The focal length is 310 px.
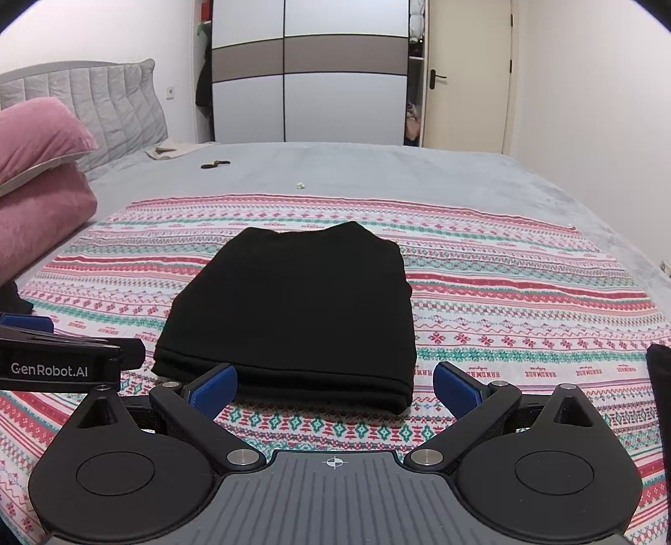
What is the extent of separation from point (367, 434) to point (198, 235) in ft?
1.447

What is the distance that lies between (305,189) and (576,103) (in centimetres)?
182.3

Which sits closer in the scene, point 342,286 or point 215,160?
point 342,286

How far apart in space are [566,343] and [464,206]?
17.26 inches

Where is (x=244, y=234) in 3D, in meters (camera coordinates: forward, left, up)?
(0.469, 0.149, 0.089)

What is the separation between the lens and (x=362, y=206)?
61.4cm

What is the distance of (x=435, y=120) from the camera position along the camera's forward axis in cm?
220.4

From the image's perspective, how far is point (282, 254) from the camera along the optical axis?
40.8cm

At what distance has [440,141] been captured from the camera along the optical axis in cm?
228.5

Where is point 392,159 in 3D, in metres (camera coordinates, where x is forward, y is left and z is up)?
(1.049, -0.187, 0.476)

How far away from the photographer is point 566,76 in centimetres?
124.9

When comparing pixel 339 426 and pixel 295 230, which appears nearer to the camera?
pixel 339 426

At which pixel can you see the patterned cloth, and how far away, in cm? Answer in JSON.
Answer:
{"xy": [524, 294], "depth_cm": 37.0}

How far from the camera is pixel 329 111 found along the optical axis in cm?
193.9

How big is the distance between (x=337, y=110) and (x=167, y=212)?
1.745m

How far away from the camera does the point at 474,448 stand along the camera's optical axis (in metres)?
0.057

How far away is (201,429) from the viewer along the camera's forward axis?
0.212 feet

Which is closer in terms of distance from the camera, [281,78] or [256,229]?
[256,229]
